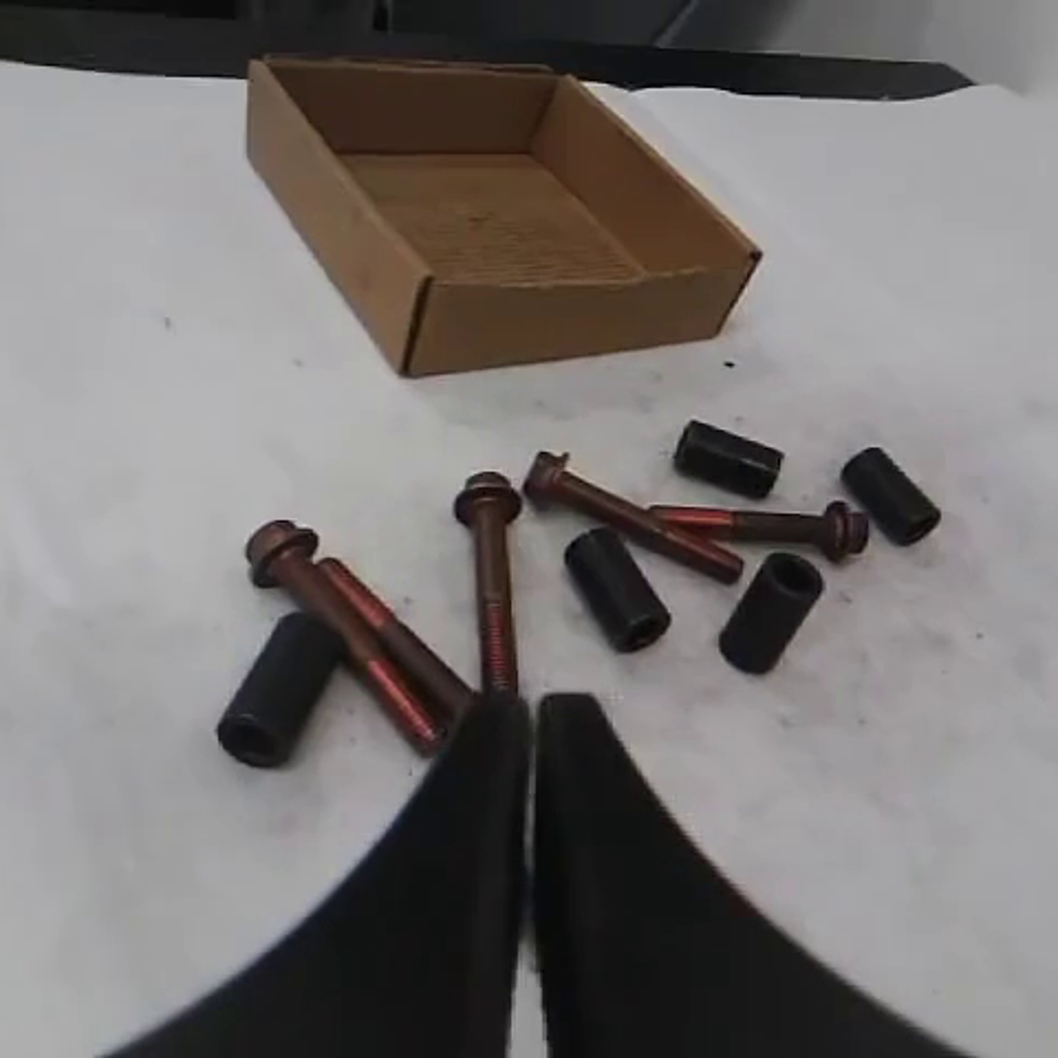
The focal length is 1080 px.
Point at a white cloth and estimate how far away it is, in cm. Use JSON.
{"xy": [36, 331], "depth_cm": 32.7}
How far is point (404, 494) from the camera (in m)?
0.318
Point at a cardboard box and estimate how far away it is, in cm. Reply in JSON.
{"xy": [563, 320], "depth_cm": 38.6}
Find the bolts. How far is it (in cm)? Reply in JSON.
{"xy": [492, 583], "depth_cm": 29.3}
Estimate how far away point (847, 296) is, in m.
0.506
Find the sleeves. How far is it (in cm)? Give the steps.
Location: (618, 587)
Opposite edges: (581, 534), (649, 644)
Size in the image = √((649 - 581)² + (644 - 534)²) = 129 px
True size ≈ 3.6 cm
Distance from the camera = focal length × true size / size in the image = 1080 × 3.6 / 129 = 30.1 cm
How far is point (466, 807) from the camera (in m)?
0.090
